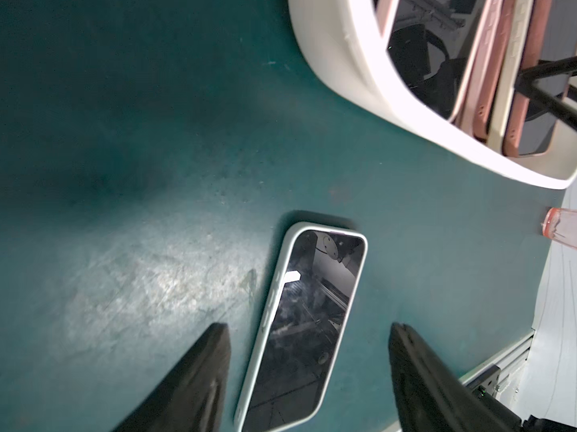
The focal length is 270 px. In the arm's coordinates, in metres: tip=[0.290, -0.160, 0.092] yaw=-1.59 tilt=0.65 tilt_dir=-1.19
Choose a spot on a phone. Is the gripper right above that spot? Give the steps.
Phone: pixel (321, 258)
Where the gripper would land: (234, 253)
Offset right in the image ≈ 0.059 m
Offset up in the image ≈ -0.017 m
Image right, in the arm's axes = (cos(yaw), sin(yaw)) = (cos(-1.59), sin(-1.59)) = (-0.019, -1.000)
Image up, in the arm's axes = (-sin(yaw), cos(yaw)) = (1.000, -0.019)
Move = offset right * image right + offset up * image up = 0.059 * (-0.019, -1.000) + (-0.017) * (1.000, -0.019) = (-0.018, -0.059) m
New position = tip + move = (0.290, -0.160) + (-0.018, -0.059) = (0.272, -0.219) m
Length of the move = sqrt((-0.018)^2 + (-0.059)^2) = 0.062 m
Lined up (within 0.02 m)? 0.062 >= 0.02, so no
